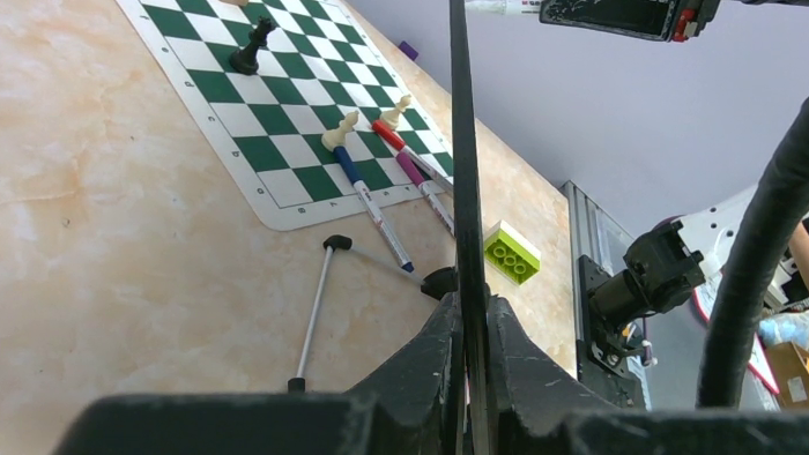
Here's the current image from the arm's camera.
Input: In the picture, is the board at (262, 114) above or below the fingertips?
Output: In the picture, the board at (262, 114) is above the fingertips.
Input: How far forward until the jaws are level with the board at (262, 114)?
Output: About 0.298 m, forward only.
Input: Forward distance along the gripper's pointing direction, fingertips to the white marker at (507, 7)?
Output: Close to 0.246 m.
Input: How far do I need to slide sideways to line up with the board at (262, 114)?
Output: Just about 0.191 m left.
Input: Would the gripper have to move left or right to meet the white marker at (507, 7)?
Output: Right.
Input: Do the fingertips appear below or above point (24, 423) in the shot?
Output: The fingertips appear above point (24, 423) in the shot.
